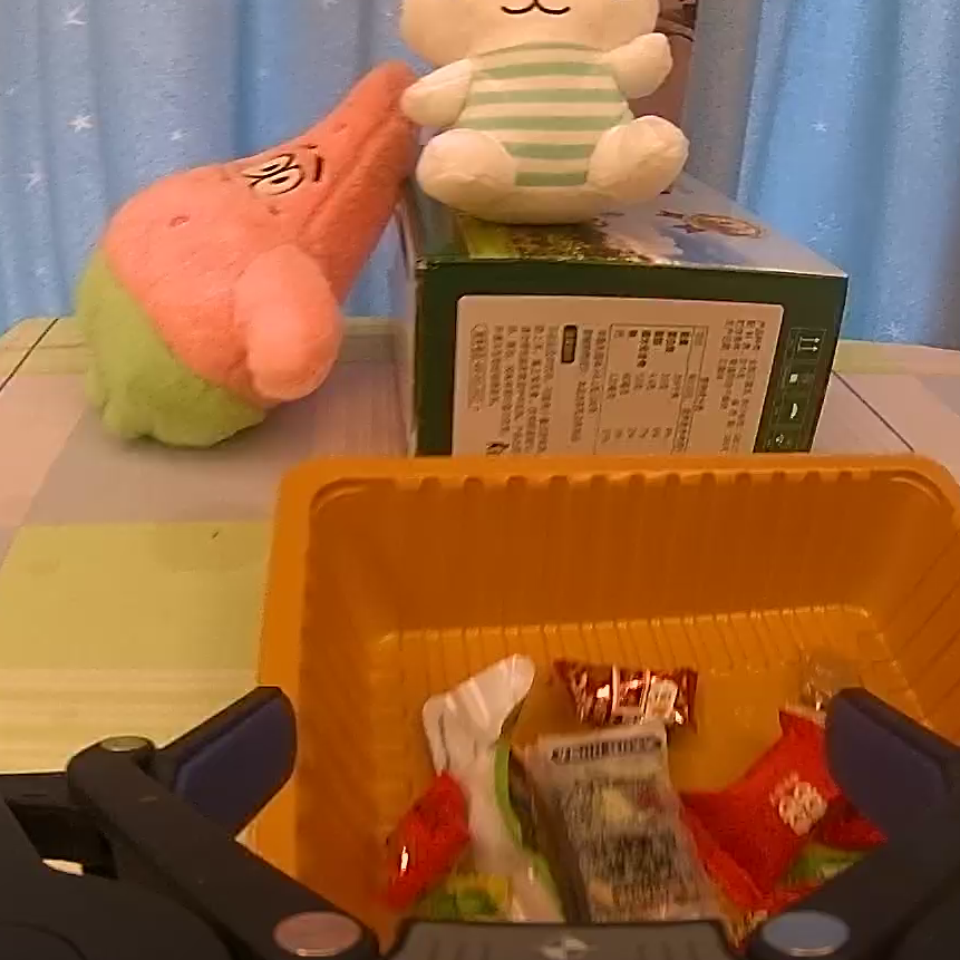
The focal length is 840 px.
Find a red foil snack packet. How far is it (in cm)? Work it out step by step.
Position in the image: (605, 691)
Edge pixels: (569, 692), (694, 700)
Apparent size = √((694 - 569)² + (700 - 692)²) = 125 px
Actual size ≈ 4.5 cm
Depth = focal length × actual size / apparent size = 840 × 4.5 / 125 = 30.2 cm
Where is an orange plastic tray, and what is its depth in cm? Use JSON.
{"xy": [407, 575], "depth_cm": 31.1}
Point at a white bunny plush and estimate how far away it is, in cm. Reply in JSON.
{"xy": [537, 11], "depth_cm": 32.3}
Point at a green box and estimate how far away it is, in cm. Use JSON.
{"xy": [668, 323], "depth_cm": 36.9}
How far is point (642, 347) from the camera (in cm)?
37.2
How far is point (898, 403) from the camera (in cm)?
56.9
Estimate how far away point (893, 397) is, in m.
0.573
